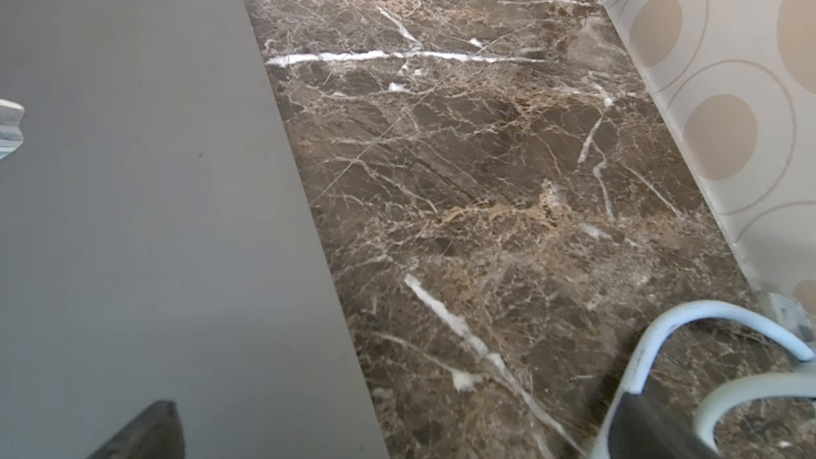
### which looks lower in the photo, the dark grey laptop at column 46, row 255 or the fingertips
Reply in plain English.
The fingertips are lower in the photo.

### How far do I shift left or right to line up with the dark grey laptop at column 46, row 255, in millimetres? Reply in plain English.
With respect to the gripper tips, the lateral displacement of the dark grey laptop at column 46, row 255 is 115 millimetres to the left.

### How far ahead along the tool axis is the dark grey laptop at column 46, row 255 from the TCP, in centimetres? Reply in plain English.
The gripper's remaining advance to be level with the dark grey laptop at column 46, row 255 is 5.2 centimetres.

